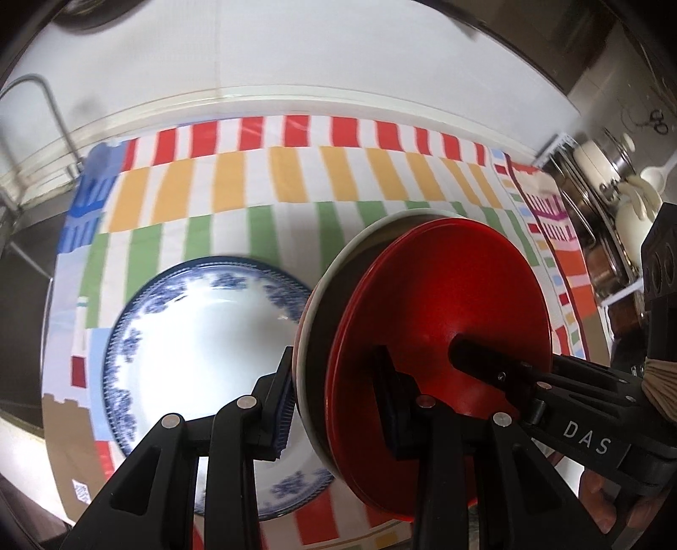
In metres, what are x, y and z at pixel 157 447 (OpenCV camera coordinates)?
(-0.052, 0.046, 0.052)

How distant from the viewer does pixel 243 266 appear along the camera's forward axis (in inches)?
8.33

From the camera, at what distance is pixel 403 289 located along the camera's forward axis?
0.412 ft

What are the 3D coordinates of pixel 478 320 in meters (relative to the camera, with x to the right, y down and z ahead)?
(0.080, 0.018, 0.129)

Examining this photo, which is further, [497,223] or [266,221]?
[497,223]

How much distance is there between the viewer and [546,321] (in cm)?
10.2

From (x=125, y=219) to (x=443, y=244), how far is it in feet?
1.074

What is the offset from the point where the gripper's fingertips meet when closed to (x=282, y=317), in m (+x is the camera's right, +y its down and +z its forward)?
(-0.043, -0.011, 0.078)

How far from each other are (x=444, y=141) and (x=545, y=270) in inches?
11.66

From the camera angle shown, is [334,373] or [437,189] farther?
[437,189]

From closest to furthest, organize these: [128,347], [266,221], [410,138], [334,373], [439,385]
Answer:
[334,373]
[439,385]
[128,347]
[266,221]
[410,138]

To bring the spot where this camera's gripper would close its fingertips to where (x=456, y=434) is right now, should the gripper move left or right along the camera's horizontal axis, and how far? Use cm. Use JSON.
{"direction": "right", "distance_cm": 3.5}

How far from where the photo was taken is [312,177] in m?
0.302

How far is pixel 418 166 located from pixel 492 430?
15.17 inches

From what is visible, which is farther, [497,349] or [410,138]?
[410,138]

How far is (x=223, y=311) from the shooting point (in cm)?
20.5

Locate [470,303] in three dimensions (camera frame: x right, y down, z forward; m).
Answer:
(0.074, 0.008, 0.128)

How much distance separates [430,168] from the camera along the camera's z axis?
1.198 feet

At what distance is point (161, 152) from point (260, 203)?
7.52 inches

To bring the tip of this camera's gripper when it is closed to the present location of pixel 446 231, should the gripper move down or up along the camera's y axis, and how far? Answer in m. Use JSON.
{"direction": "up", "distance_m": 0.059}

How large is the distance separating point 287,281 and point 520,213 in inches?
17.82

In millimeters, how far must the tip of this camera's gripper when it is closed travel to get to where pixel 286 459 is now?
106

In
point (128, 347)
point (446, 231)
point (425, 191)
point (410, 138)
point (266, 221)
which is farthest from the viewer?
point (410, 138)

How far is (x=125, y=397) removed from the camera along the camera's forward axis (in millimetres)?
148

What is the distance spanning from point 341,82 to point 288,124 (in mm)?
110

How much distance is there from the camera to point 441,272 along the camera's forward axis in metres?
0.124

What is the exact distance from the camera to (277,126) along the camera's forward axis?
0.318 metres
